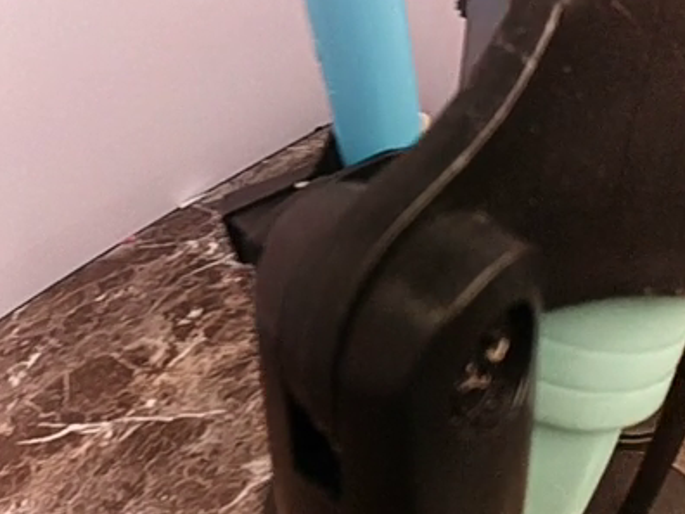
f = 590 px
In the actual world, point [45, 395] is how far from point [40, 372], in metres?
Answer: about 0.030 metres
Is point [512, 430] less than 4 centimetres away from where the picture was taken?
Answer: no
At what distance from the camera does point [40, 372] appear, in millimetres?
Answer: about 467 millimetres
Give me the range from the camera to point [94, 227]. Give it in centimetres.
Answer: about 63.5 centimetres
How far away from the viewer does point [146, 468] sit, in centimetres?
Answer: about 38.2 centimetres
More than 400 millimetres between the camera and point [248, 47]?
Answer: yes
